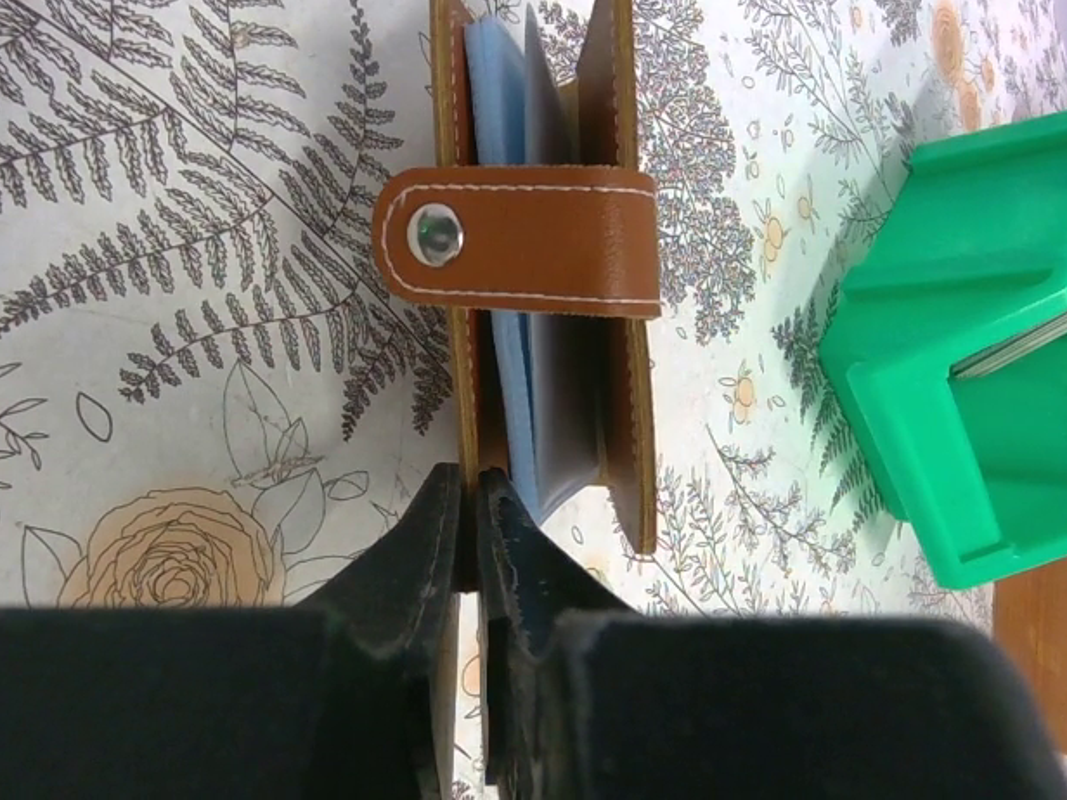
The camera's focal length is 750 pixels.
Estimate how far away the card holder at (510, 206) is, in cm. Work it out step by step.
True size ≈ 4.1 cm
Opposite edges: (380, 268), (657, 260)
Size in pixels = √((657 - 380)² + (268 - 260)²) = 277 px
Distance from the camera = focal length × true size / size in pixels = 750 × 4.1 / 277 = 11.1 cm
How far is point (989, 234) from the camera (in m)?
0.268
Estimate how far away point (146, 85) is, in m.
0.134
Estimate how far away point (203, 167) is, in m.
0.141
